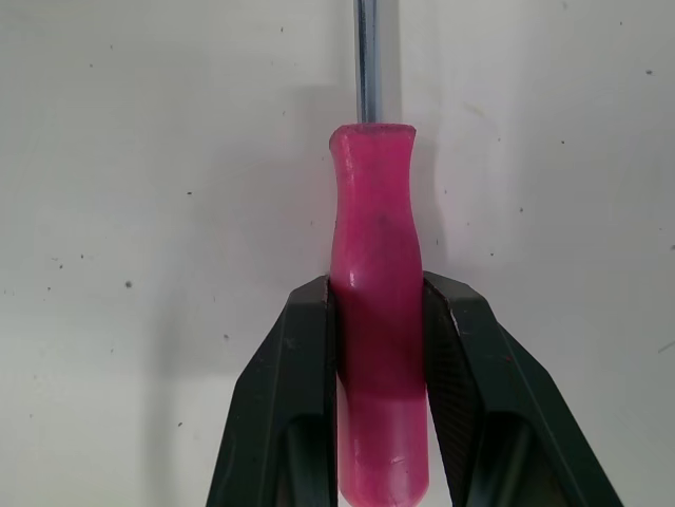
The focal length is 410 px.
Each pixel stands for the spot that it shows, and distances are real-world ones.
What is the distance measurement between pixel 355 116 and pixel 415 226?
0.102ft

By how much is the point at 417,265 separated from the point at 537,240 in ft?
0.126

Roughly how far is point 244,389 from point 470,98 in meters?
0.085

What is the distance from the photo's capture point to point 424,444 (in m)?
0.091

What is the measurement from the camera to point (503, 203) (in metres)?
0.103

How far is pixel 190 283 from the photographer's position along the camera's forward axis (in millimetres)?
96

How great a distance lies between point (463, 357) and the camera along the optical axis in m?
0.066

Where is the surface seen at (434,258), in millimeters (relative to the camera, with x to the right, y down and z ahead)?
(23, 1, 100)

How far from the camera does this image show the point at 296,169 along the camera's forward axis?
96 millimetres

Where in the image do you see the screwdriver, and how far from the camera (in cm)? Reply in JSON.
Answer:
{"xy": [373, 190], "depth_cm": 8.7}

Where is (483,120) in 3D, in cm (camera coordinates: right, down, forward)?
(3.6, -3.3, 10.2)

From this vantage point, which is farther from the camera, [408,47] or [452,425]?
[408,47]

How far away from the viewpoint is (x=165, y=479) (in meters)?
0.098

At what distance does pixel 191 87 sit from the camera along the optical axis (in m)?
0.092

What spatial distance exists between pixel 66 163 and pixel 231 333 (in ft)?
0.175

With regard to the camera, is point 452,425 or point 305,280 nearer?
point 452,425

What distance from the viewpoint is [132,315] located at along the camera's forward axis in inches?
3.80
